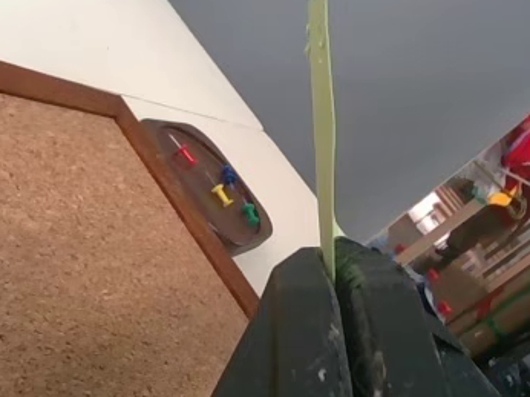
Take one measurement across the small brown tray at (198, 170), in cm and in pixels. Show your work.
Real size ≈ 9.3 cm
Edge pixels: (160, 120), (258, 246)
Size in the image = √((258 − 160)² + (246 − 120)²) = 160 px
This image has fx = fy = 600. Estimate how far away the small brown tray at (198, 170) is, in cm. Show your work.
Depth = focal length × real size / size in the image = 600 × 9.3 / 160 = 34.9 cm
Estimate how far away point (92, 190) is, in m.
0.237
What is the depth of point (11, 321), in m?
0.159
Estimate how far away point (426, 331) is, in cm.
6.6
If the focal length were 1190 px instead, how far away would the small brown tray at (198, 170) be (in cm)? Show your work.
Depth = focal length × real size / size in the image = 1190 × 9.3 / 160 = 69.2 cm
